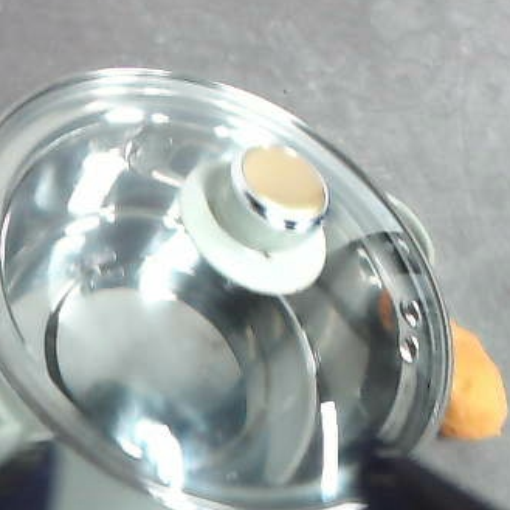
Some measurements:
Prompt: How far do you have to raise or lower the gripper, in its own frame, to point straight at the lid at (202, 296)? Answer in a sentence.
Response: The gripper's vertical error to the lid at (202, 296), expressed in its own frame, is 7.8cm down.

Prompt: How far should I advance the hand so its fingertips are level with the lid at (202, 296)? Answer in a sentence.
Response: The remaining forward travel before the fingers are even with the lid at (202, 296) is 32.0cm.

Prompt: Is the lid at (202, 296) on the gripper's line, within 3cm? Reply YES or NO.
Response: NO.

